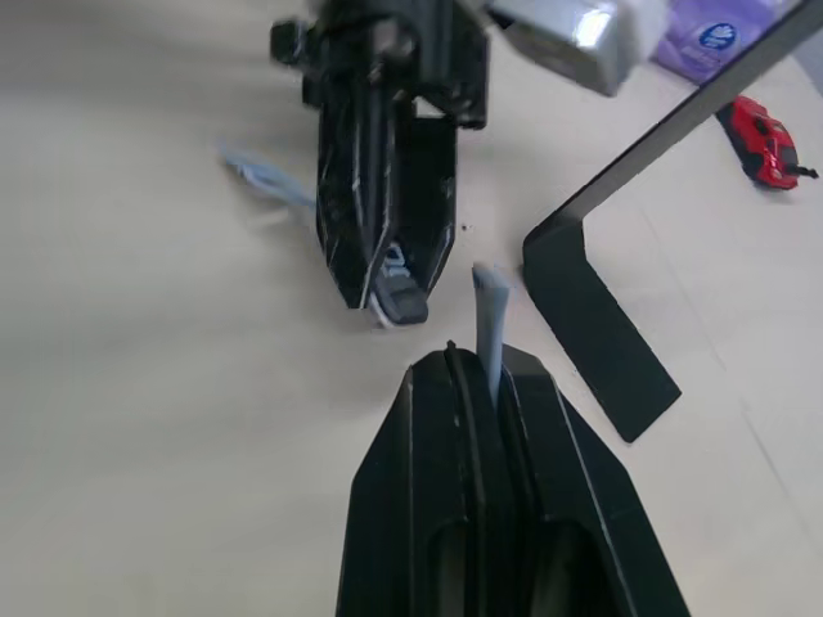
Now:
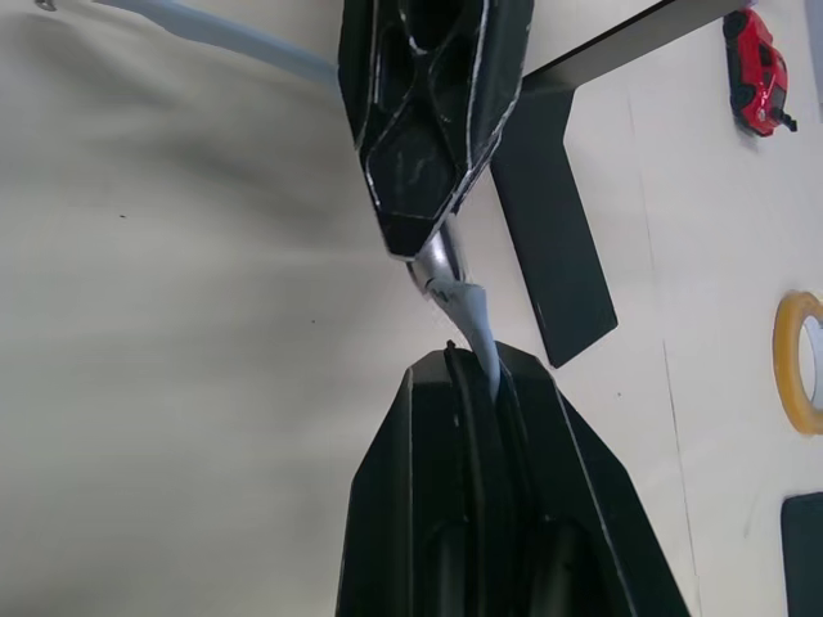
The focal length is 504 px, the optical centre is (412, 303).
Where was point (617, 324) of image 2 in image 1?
[681, 393]
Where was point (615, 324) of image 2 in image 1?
[678, 393]
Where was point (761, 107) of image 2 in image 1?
[774, 167]
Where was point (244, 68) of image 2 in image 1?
hidden
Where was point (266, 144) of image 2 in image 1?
[362, 324]
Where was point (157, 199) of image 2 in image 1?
[301, 378]
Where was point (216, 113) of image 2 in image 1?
[327, 312]
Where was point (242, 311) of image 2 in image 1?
[366, 442]
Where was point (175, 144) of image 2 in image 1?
[306, 339]
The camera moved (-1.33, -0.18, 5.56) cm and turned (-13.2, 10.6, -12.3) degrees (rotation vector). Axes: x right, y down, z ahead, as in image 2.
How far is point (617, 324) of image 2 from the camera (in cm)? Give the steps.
Same point in image 1: (681, 393)
Lens distortion: small
With the camera's turn undone = (681, 393) rotated by (13.2, -10.6, 12.3) degrees = (556, 315)
Shift in x = 556 - 617 = -61 px
Pixels from centre = 556 - 412 = 144 px
Depth = (focal length · move right - pixels from centre · move ahead) / shift = (504 · (-1.33) - 144 · 5.56) / (-61) = (-670.32 - 800.64) / (-61) = -1470.96 / (-61) = 24.1 cm
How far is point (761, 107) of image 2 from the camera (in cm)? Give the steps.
Same point in image 1: (774, 167)
Lens distortion: small
With the camera's turn undone = (774, 167) rotated by (13.2, -10.6, 12.3) degrees = (698, 127)
Shift in x = 698 - 761 = -63 px
Pixels from centre = 698 - 412 = 286 px
Depth = (focal length · move right - pixels from centre · move ahead) / shift = (504 · (-1.33) - 286 · 5.56) / (-63) = (-670.32 - 1590.16) / (-63) = -2260.48 / (-63) = 35.9 cm
